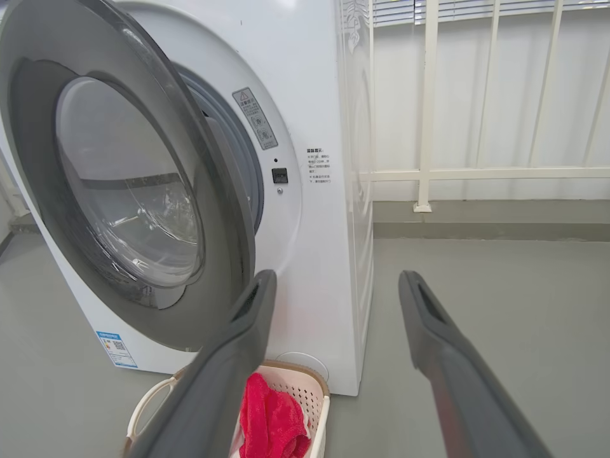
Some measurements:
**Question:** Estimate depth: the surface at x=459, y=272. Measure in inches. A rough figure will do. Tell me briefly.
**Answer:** In camera coordinates, the surface at x=459, y=272 has a depth of 39 in.

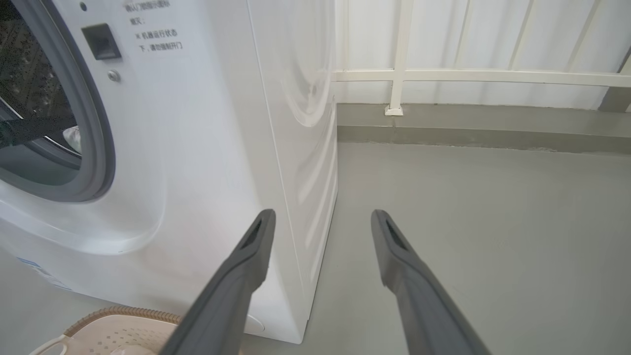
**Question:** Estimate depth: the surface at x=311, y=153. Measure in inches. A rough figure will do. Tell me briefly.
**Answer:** In camera coordinates, the surface at x=311, y=153 has a depth of 14 in.

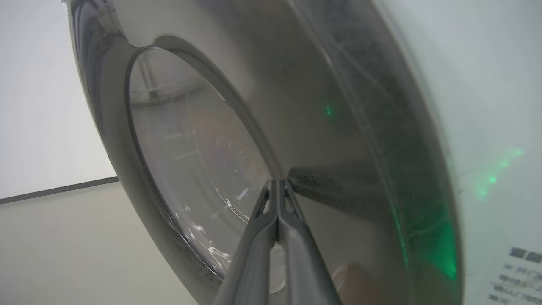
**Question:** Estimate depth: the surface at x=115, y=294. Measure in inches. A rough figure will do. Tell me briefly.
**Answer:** In camera coordinates, the surface at x=115, y=294 has a depth of 25 in.

